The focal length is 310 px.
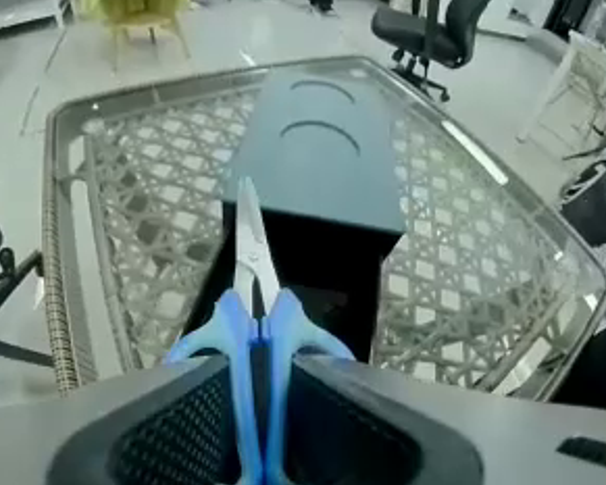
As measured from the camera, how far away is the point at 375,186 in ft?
0.889

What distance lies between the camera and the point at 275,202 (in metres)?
0.241

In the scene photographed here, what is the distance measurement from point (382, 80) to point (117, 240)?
53.6cm

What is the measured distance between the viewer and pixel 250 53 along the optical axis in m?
1.917

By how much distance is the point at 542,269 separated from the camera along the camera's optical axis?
1.166 feet

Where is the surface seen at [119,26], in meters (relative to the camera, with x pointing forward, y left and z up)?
(1.420, 1.087, 1.292)

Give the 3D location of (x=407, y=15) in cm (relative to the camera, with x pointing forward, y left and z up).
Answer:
(154.2, -65.2, 131.2)

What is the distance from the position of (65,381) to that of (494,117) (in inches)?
99.27

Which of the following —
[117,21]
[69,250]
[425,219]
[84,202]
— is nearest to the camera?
[69,250]

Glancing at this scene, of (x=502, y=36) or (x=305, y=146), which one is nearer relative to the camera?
(x=305, y=146)

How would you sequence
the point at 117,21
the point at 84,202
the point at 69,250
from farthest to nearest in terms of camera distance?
the point at 117,21
the point at 84,202
the point at 69,250

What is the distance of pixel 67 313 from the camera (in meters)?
0.222

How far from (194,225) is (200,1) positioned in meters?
3.366

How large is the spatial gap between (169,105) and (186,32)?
225.2 centimetres

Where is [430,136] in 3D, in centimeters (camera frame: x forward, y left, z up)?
(47.1, -20.6, 16.5)

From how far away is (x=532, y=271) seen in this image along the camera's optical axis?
0.351 meters

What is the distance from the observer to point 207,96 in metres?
0.443

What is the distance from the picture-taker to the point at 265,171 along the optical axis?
25.9 cm

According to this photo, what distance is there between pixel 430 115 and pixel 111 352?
1.839ft

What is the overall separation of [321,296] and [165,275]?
0.497 ft

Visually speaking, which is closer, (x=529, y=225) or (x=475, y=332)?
(x=475, y=332)

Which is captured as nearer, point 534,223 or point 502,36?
point 534,223

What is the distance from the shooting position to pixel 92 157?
0.330m
